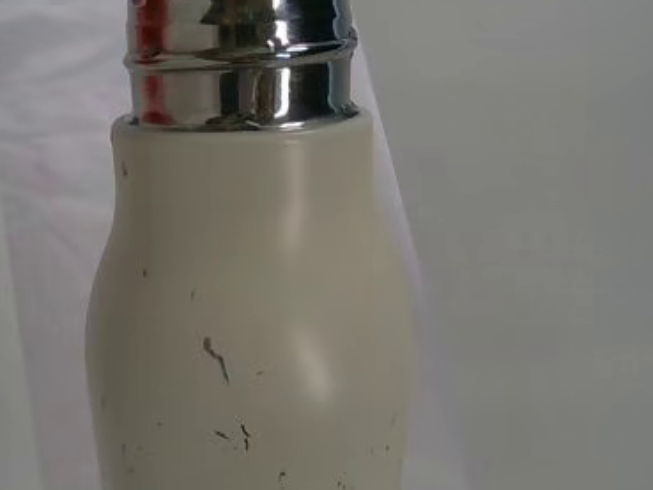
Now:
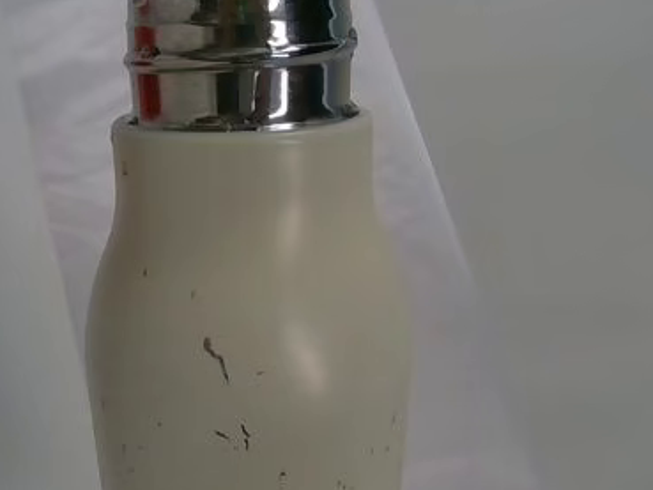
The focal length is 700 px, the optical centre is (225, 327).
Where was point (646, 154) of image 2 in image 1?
[588, 184]
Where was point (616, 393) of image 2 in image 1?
[541, 411]
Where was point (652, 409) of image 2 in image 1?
[572, 429]
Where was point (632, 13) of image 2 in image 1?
[587, 47]
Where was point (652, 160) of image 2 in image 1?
[592, 190]
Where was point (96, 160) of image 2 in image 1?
[51, 122]
